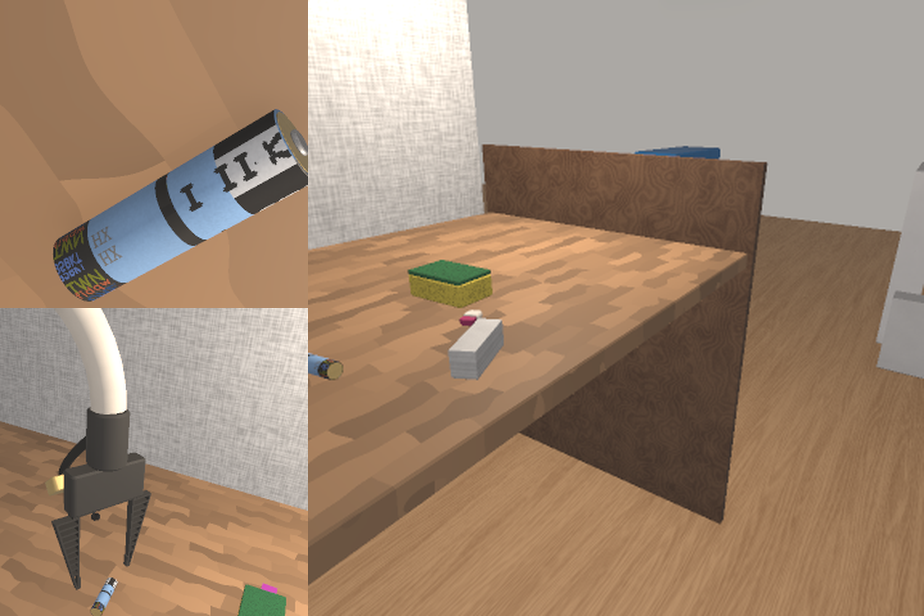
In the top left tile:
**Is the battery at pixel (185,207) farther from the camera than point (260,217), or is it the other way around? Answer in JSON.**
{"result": "point (260,217)"}

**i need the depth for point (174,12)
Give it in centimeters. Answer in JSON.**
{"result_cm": 14.8}

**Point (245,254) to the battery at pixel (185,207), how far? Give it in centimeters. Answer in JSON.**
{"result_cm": 4.0}

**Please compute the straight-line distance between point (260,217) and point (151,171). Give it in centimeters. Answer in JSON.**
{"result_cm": 3.2}

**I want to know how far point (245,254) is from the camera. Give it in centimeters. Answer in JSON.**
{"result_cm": 19.1}

